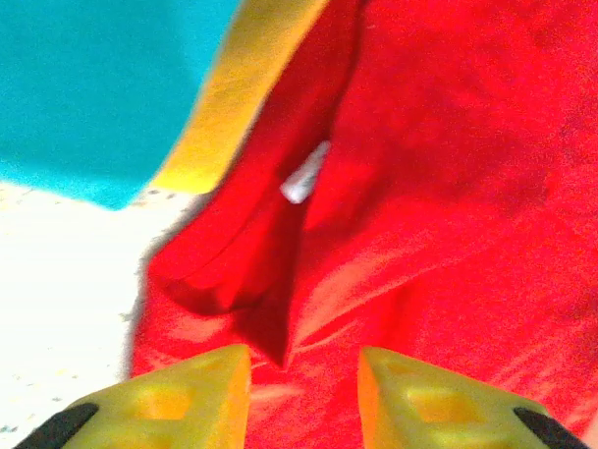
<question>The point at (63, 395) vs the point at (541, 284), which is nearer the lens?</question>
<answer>the point at (63, 395)</answer>
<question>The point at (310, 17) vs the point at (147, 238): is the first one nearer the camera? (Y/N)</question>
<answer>Y</answer>
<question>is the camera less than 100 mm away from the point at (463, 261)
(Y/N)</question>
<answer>N</answer>
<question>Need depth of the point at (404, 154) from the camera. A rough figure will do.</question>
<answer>167 mm</answer>
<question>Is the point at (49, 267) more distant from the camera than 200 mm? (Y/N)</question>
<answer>N</answer>
